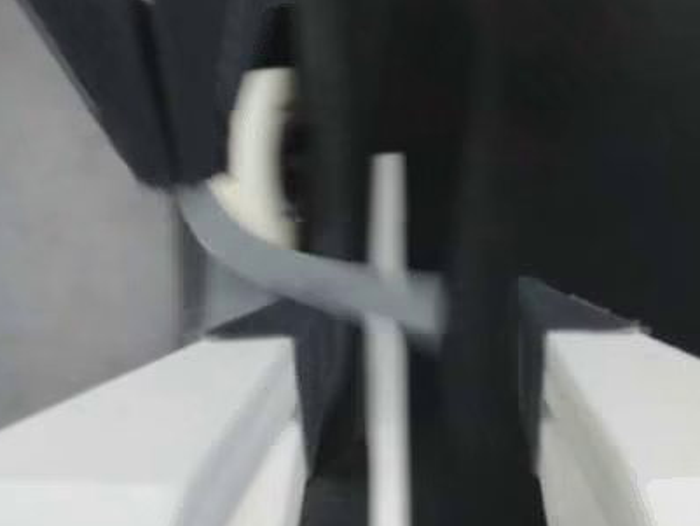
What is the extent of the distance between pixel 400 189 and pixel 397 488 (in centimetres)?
9.2

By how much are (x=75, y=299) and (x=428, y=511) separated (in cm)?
13.3

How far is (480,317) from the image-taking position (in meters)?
0.336

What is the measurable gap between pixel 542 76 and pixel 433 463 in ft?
0.399

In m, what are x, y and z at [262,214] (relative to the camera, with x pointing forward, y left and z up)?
(0.296, 0.023, 0.013)

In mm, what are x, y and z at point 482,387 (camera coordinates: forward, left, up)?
(335, -40, -38)

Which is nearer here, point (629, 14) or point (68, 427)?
point (68, 427)

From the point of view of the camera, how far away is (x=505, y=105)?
13.26 inches

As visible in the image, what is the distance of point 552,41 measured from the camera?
335mm

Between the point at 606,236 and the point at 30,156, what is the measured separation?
187 millimetres

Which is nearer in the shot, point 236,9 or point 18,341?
point 236,9

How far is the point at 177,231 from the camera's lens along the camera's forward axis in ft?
1.178

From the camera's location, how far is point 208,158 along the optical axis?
6.11 inches

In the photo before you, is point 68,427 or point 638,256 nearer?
point 68,427

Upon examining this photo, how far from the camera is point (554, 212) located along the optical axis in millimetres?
332

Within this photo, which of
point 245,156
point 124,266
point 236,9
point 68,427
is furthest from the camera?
point 124,266

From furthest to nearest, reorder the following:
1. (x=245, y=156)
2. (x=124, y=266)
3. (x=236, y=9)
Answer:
(x=124, y=266), (x=245, y=156), (x=236, y=9)

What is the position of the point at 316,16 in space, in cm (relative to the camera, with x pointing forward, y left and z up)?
(30.1, 0.9, 6.6)

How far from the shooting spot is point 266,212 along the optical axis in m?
0.296

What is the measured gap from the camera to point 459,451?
1.101 ft

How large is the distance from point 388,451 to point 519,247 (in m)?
0.074

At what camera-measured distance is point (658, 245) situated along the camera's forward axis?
32.5 cm

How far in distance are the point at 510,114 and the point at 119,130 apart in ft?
0.660
